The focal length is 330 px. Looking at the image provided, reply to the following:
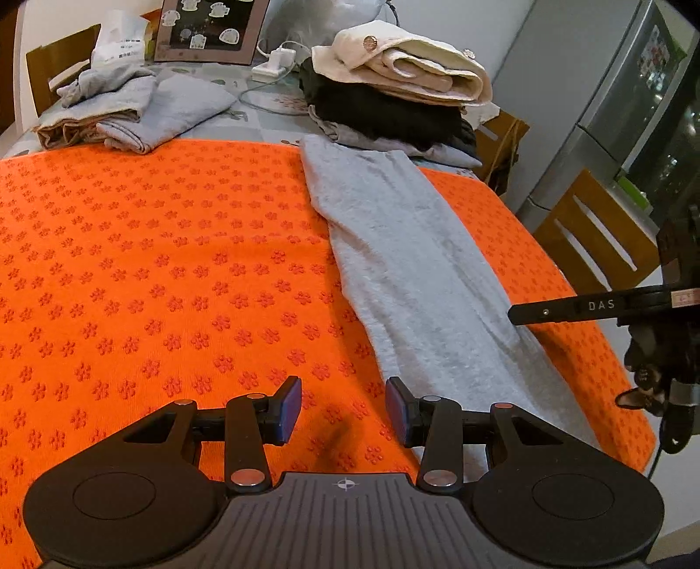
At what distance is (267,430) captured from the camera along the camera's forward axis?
97 millimetres

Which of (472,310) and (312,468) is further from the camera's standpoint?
(472,310)

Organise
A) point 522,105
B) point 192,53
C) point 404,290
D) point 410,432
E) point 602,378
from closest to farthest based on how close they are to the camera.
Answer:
point 410,432 → point 404,290 → point 602,378 → point 192,53 → point 522,105

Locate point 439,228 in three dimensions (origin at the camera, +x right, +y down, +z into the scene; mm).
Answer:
(102, -82, 338)

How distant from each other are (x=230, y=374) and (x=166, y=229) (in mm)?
138

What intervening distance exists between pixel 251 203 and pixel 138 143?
0.16m

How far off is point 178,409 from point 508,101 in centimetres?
153.1

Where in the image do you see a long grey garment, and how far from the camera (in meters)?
(407, 263), 0.268 meters

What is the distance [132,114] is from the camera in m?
0.26

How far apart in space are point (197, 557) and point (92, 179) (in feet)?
1.14

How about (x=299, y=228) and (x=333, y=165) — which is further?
(x=333, y=165)

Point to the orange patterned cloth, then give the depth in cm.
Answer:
(153,263), 20.7 cm

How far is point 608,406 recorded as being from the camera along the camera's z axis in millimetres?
275

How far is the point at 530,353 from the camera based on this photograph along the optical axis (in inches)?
10.59

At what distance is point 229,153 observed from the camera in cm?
33.2

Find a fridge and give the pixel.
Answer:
(613,110)

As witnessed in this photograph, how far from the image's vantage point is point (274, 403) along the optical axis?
108 millimetres

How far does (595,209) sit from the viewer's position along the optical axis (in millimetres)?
810

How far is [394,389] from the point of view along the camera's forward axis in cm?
12.6

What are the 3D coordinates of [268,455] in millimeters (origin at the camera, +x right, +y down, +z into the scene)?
(-41, 80, 157)
